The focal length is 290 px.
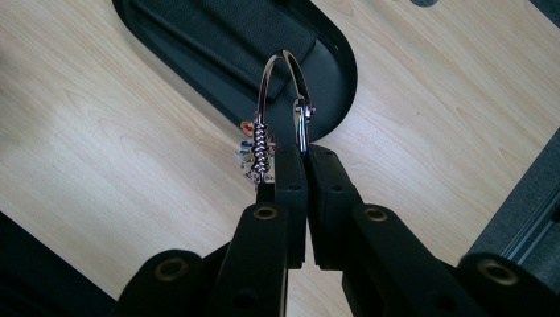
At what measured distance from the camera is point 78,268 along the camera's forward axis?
30.8cm

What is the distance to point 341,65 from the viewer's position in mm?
339

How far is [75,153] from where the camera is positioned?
311 millimetres

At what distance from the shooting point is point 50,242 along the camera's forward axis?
1.004 ft

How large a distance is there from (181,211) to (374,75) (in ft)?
0.905

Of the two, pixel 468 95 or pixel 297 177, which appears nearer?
pixel 297 177

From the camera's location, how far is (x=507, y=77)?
1.192ft

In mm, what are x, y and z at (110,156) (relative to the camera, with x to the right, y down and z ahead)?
(-186, -2, 314)

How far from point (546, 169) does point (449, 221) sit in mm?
1075

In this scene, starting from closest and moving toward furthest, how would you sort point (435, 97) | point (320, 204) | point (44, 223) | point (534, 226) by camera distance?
point (320, 204)
point (44, 223)
point (435, 97)
point (534, 226)

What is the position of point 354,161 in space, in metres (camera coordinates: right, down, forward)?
(0.089, 0.004, 0.340)

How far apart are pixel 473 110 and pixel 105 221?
455mm

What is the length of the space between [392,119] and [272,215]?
1.030 ft

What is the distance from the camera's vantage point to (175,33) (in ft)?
1.016

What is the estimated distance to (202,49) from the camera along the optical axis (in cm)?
30.9

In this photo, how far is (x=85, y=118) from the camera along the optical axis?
313 millimetres

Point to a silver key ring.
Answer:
[284,99]
